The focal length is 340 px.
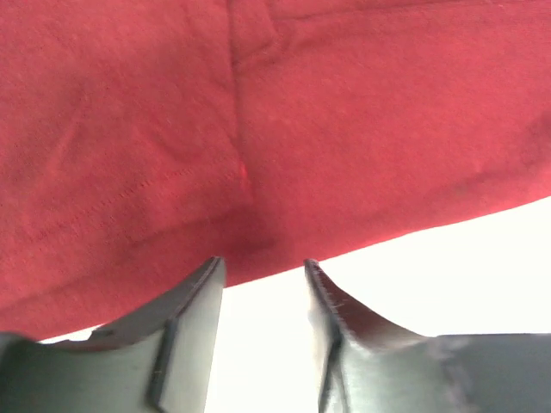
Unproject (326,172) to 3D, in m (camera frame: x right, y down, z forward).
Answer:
(0.023, -0.019, 0.172)

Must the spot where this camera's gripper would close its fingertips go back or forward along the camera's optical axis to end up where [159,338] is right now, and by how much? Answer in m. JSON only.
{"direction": "back", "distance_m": 0.078}

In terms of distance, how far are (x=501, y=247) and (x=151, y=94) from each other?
0.751 ft

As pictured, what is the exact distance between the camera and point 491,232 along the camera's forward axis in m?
0.214

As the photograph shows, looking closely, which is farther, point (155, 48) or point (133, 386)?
point (155, 48)

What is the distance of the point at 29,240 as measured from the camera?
0.151 metres

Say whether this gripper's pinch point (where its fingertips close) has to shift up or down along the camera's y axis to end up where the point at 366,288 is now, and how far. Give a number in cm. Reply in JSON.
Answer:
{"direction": "down", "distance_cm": 2.5}

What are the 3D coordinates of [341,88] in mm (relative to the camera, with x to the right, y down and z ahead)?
(28, -57, 158)

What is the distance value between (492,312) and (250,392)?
18.3 cm

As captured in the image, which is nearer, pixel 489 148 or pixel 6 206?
pixel 6 206

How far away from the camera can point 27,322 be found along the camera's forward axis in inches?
6.48

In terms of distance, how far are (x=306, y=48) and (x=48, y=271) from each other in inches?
6.22

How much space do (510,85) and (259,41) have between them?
137 mm

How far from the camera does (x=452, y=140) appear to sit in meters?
0.182

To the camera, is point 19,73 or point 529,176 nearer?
point 19,73

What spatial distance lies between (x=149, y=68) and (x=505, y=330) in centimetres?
29.8

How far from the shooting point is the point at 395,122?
17.1 cm

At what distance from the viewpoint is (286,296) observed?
0.195 m

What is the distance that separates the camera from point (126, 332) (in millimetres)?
71

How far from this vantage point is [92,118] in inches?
5.45

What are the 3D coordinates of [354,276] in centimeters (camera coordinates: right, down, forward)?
(4.4, 4.0, 20.1)

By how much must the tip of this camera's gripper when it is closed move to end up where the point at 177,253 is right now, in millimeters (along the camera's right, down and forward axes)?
(-44, -2, 20)

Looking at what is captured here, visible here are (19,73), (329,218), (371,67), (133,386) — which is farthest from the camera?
(329,218)

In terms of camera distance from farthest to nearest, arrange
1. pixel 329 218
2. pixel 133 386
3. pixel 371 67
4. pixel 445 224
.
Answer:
1. pixel 445 224
2. pixel 329 218
3. pixel 371 67
4. pixel 133 386

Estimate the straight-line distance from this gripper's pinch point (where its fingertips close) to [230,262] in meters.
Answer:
0.035

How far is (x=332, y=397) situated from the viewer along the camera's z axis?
3.09 inches

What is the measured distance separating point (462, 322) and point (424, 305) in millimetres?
42
